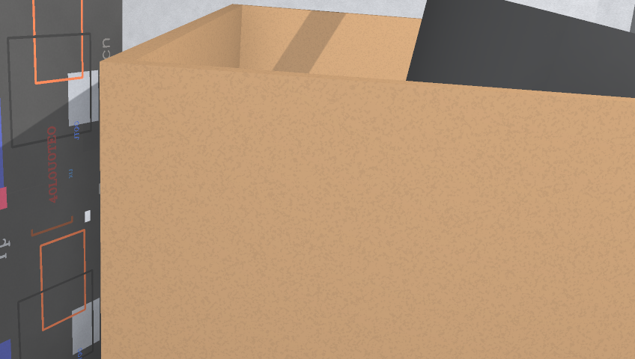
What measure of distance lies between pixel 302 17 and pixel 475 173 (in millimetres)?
397

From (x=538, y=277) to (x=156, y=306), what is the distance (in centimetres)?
13.4

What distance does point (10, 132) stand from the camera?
30.0 centimetres

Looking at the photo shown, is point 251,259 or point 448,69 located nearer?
point 251,259

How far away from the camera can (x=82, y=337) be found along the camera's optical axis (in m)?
0.363

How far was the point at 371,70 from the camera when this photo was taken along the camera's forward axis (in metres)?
0.627

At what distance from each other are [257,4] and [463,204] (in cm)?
310.1

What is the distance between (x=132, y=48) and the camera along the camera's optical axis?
0.276 meters

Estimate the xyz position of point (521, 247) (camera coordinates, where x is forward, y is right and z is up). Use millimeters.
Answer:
(254, 70, -24)

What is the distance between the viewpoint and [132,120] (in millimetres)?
241

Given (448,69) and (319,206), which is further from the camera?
(448,69)

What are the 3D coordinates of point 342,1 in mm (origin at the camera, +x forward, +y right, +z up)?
(3026, 103, 731)

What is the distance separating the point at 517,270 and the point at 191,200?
11.5 cm

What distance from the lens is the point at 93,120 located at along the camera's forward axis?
1.116ft

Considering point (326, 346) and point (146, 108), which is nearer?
point (146, 108)

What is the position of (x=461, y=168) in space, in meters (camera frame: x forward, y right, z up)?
(0.246, 0.048, 0.004)

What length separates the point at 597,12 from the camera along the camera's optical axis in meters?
2.549

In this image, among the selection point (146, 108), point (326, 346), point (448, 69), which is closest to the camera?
point (146, 108)

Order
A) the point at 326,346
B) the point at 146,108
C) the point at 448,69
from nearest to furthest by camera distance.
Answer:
the point at 146,108
the point at 326,346
the point at 448,69

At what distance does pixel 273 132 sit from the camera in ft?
0.795

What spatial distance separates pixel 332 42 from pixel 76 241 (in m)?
0.335

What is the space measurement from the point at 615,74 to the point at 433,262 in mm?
98

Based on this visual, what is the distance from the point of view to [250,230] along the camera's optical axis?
9.91 inches
